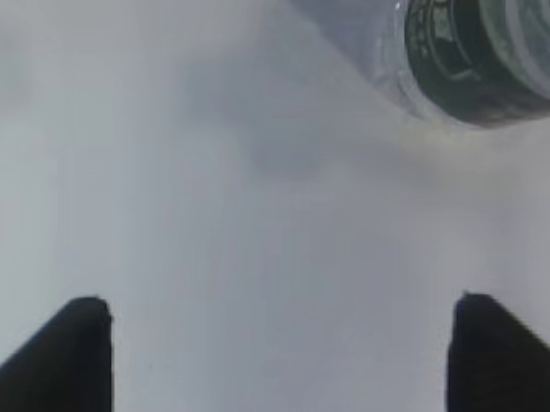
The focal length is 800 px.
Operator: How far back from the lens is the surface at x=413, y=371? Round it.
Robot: 11 in
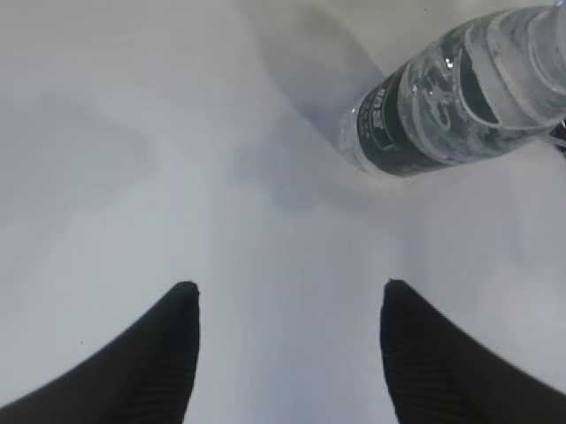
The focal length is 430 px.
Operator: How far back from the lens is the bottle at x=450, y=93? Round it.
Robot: 7 in
